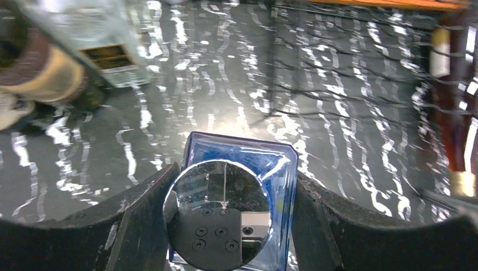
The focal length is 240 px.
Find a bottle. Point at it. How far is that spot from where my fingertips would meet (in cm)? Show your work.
Where the fingertips would meet: at (230, 167), depth ≈ 14.9 cm
Bottle: at (44, 76), depth ≈ 23.0 cm
Forward = object depth - fingertip depth = 23.0 - 14.9 = 8.1 cm
Right of the fingertips ≈ -17.9 cm
Down from the fingertips ≈ -7.6 cm
Distance = √(forward² + right² + down²) = √(8.1² + (-17.9)² + (-7.6)²) = 21.1 cm
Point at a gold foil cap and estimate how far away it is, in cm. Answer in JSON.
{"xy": [462, 178], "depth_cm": 38.8}
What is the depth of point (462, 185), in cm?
39.1
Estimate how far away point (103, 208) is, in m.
0.079
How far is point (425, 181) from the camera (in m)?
0.426
